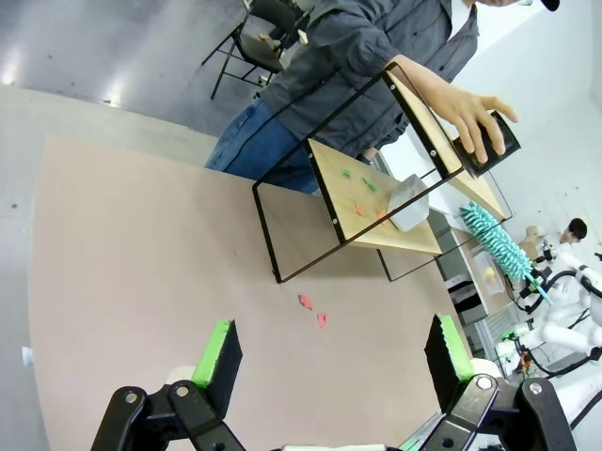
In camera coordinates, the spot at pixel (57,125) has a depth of 1394 millimetres.
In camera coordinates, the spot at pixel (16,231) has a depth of 1042 millimetres.
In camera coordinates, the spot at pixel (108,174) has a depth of 470 millimetres.
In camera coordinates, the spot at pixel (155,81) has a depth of 2095 millimetres.
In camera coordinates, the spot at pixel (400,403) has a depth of 652 millimetres.
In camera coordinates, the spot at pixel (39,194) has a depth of 367 millimetres.
